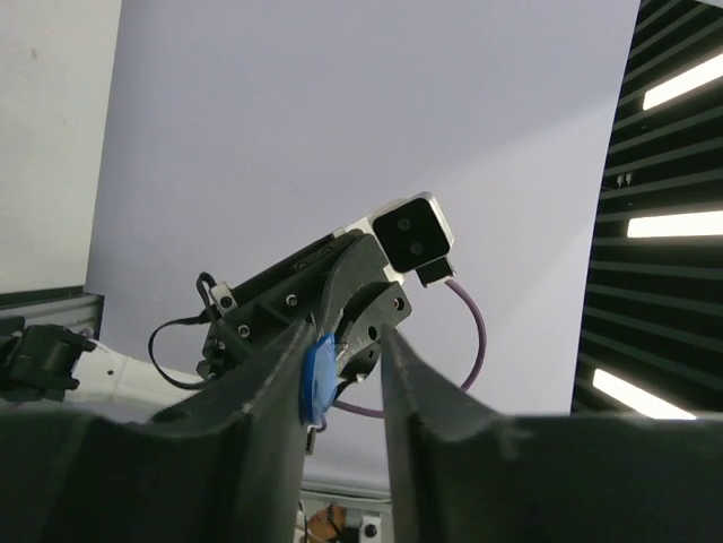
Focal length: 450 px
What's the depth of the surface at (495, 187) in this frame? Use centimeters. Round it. 83 cm
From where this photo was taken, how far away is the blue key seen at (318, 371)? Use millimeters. 134 mm
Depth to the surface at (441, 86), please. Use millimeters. 820 mm
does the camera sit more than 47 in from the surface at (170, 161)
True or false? False
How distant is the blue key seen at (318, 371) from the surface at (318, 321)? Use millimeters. 61 mm
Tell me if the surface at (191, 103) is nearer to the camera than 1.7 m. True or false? True
